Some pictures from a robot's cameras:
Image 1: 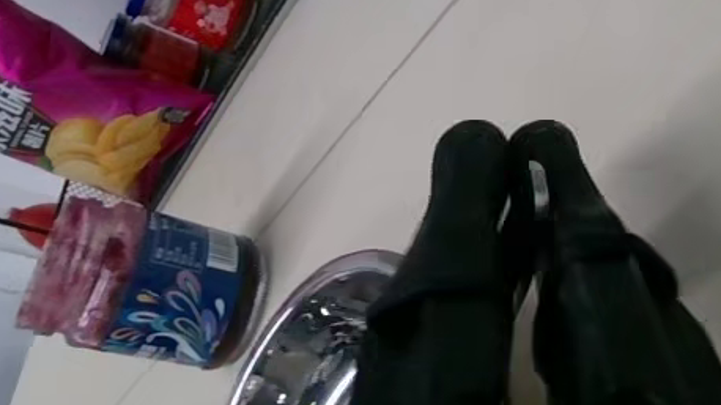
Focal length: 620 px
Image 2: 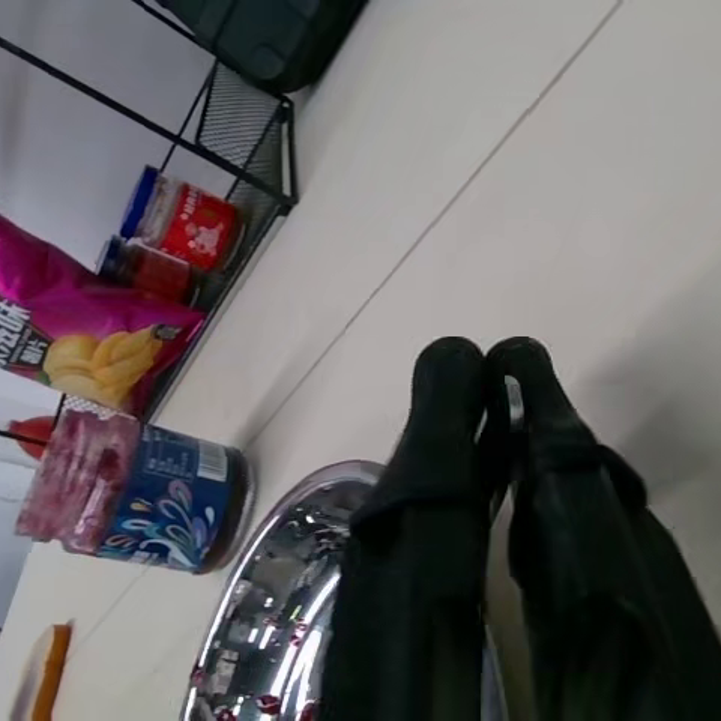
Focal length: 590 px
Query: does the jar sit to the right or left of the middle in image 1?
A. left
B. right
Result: A
